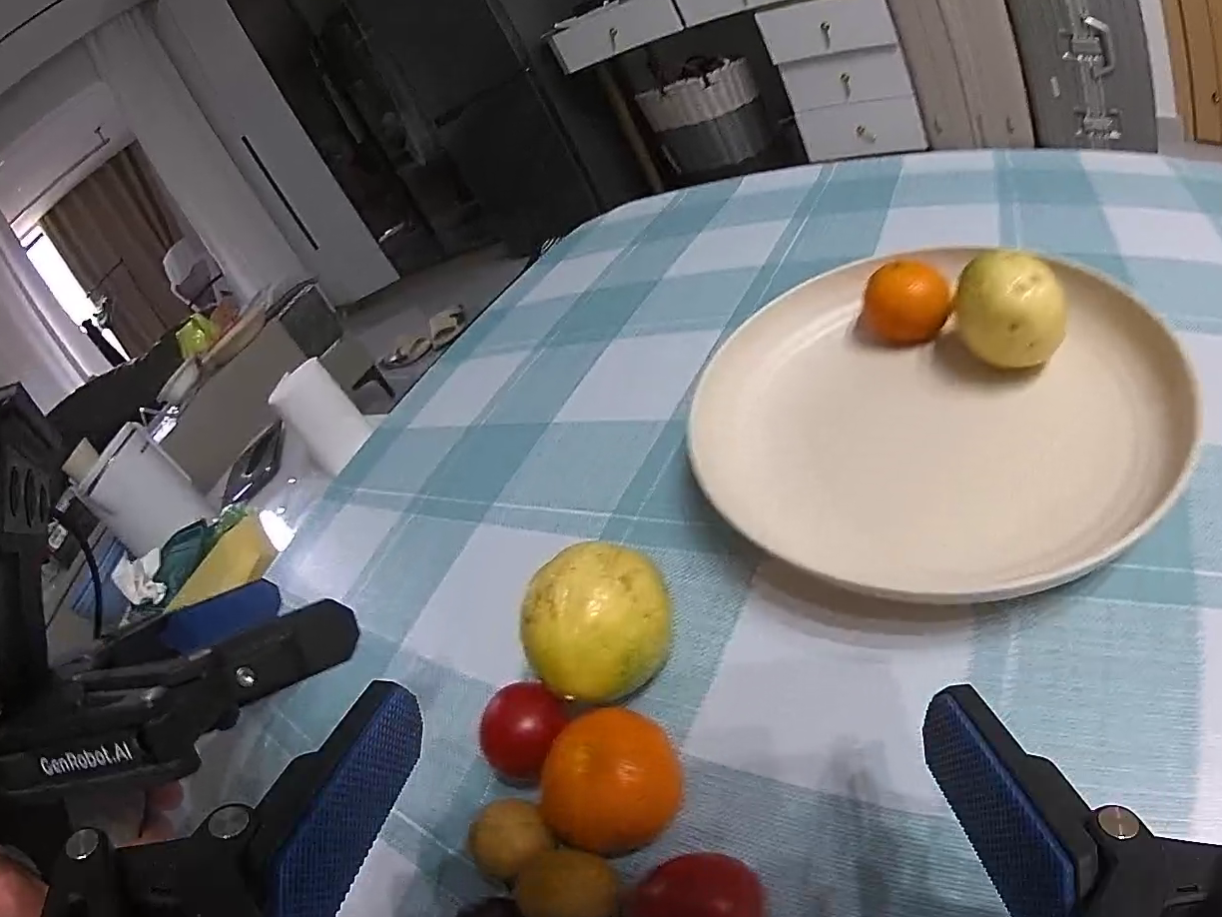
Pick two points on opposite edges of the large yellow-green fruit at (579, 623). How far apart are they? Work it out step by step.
Physical size: about 4.6 cm
Edge pixels: (519, 623), (672, 623)
Apparent size = 672 - 519 = 153 px
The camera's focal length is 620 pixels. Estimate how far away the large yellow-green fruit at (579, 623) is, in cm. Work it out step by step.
Distance = focal length * physical size / apparent size = 620 * 4.6 / 153 = 18.6 cm
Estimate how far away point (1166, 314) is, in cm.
20.7
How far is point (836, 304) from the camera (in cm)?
27.5
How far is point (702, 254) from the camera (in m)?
0.412
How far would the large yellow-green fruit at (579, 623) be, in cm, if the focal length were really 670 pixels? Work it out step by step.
Distance = focal length * physical size / apparent size = 670 * 4.6 / 153 = 20.1 cm
